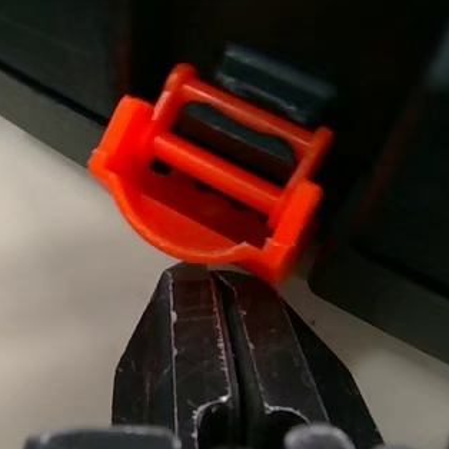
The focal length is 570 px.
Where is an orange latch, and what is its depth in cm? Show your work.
Pixel: (198, 205)
Edge pixels: (108, 127), (311, 220)
Size in pixels = √((311 − 108)² + (220 − 127)²) = 223 px
Real size ≈ 2.8 cm
Depth = focal length × real size / size in pixels = 570 × 2.8 / 223 = 7.2 cm
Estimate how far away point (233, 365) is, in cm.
6.7
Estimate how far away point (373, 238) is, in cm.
7.5
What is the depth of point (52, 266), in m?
0.111
